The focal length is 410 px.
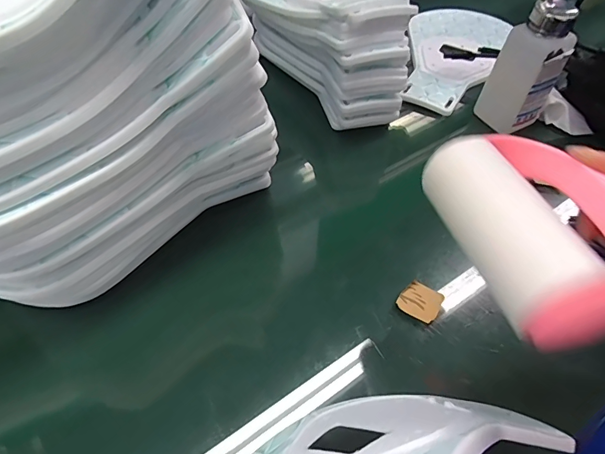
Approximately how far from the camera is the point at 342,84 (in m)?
0.422

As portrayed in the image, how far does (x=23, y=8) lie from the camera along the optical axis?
192 millimetres

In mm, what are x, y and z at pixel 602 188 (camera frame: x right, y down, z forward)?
(149, -19, 203)

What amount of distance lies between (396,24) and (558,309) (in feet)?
1.054

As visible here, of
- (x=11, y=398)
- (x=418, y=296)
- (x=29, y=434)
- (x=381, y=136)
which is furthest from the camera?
(x=29, y=434)

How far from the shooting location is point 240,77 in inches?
10.65

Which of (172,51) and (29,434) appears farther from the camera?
(29,434)

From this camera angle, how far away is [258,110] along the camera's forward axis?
0.990ft

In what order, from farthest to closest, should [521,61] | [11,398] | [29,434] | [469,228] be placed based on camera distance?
[29,434] → [11,398] → [521,61] → [469,228]

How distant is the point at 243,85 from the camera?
0.277 meters

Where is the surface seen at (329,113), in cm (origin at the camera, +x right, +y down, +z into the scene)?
(3.2, -13.2, 48.2)

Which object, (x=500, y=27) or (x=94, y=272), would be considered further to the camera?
(x=500, y=27)

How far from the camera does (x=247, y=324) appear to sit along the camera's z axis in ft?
1.874

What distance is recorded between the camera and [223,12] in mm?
246

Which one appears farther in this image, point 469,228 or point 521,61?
point 521,61

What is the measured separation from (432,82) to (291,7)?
197mm

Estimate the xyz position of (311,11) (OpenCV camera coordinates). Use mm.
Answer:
(9, -221, 428)

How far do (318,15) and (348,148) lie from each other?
6.22 inches

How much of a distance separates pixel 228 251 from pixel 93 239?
20.7 cm

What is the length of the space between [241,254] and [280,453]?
28.5cm

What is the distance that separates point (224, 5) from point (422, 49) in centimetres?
40.0

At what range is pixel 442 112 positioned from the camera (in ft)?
1.629

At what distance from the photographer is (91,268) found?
307mm
